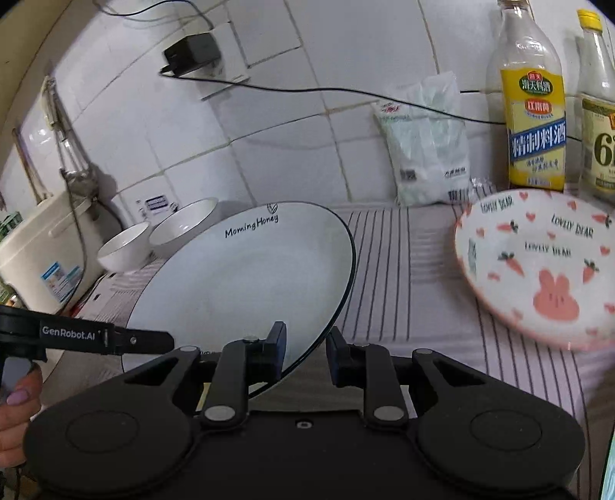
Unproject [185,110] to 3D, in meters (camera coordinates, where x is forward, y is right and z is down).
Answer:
(0.347, -0.175, -0.223)

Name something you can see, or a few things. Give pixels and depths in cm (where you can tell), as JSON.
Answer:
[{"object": "cream appliance", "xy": [42, 250]}, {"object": "white plate", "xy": [246, 284]}, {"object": "cooking wine bottle", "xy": [534, 127]}, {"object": "rabbit plate", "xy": [538, 269], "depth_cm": 17.6}]

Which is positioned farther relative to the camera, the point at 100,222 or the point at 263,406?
the point at 100,222

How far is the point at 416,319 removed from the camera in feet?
0.643

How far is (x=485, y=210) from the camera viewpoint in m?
0.228

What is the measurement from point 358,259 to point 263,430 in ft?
0.769

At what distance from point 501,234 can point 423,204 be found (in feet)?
0.350

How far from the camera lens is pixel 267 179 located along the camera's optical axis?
395mm

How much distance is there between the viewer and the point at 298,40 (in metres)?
0.257

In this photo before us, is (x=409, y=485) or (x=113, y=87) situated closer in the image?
(x=409, y=485)

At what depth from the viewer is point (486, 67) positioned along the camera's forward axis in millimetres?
214

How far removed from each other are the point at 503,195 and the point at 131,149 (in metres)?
0.563

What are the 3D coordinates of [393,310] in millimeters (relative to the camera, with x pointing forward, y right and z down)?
(211, 70, 39)

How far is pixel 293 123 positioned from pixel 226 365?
33.0 centimetres

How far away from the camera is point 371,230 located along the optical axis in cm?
30.7

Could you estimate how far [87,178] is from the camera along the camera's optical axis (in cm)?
42.1

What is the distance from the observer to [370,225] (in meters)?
0.315

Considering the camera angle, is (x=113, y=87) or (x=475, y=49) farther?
(x=113, y=87)
